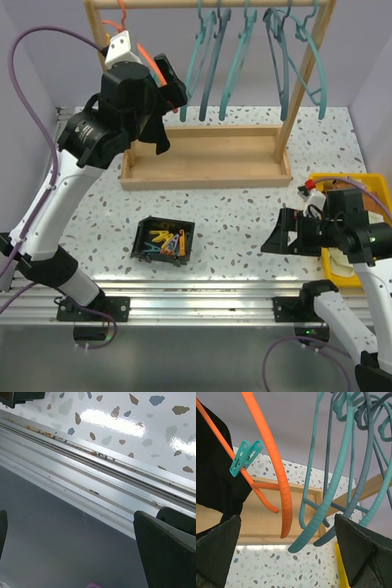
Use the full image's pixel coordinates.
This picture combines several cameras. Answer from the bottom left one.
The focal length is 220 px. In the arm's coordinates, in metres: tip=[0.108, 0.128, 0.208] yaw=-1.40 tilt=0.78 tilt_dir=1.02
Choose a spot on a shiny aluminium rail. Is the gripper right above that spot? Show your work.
Shiny aluminium rail: at (112, 489)
Spot straight below the gripper: (159, 453)
Offset right in the image: about -0.066 m
Offset up in the image: about -0.070 m
Image right, in the arm's axes = (cos(yaw), sin(yaw)) = (cos(-1.40), sin(-1.40)) = (0.170, -0.985)
Image up, in the arm's axes = (-sin(yaw), cos(yaw)) = (0.985, 0.170)
Move = offset right * image right + offset up * image up = -0.066 * (0.170, -0.985) + (-0.070) * (0.985, 0.170) = (-0.080, 0.053) m
Goal = tip + move = (0.108, 0.128) + (-0.080, 0.053) = (0.028, 0.181) m
Distance to move = sqrt((-0.080)^2 + 0.053^2) = 0.096 m
Lined up (within 0.02 m)? 0.096 >= 0.02, so no
